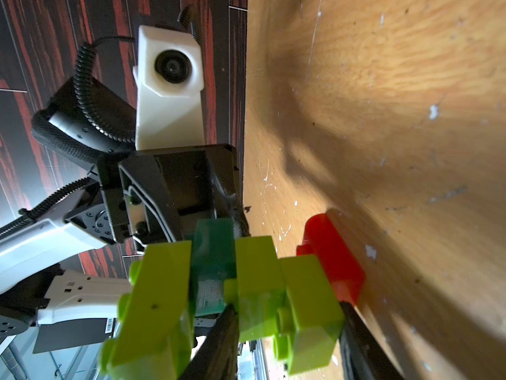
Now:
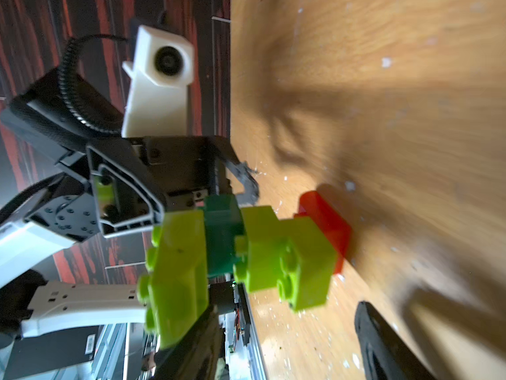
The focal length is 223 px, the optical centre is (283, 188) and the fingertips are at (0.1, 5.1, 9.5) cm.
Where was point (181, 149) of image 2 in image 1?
[184, 164]
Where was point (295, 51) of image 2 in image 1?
[311, 60]
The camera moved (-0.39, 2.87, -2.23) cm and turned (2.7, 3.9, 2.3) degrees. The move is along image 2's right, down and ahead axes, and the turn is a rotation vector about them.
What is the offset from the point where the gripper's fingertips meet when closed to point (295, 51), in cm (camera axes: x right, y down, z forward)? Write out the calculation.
In image 1: (311, 60)
Lens distortion: small, but non-square pixels can throw off triangulation
Estimated depth ~ 17.8 cm
Right of the camera ~ 1.0 cm
Down from the camera ~ -10.2 cm
From the fingertips = (right, down, depth) - fingertips = (1.0, -10.2, 17.8) - (0.1, 5.1, 9.5) = (0.9, -15.3, 8.3) cm
Is that point where the fingertips would close? no
